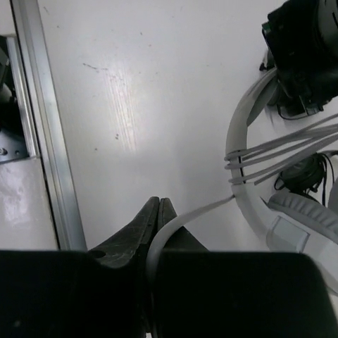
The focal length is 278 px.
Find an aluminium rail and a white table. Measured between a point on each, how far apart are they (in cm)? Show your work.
Aluminium rail: at (44, 141), depth ~ 44.2 cm
White table: at (150, 91), depth ~ 48.1 cm
Difference in the image plane ~ 18.9 cm
Depth difference = 48.1 - 44.2 = 3.9 cm
Distance = sqrt(difference in the image plane**2 + depth difference**2) = sqrt(18.9**2 + 3.9**2) = 19.3 cm
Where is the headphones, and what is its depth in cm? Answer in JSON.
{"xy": [305, 232], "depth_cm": 22.1}
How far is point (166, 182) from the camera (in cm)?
47.4
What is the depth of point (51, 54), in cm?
45.5
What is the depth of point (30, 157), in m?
0.430
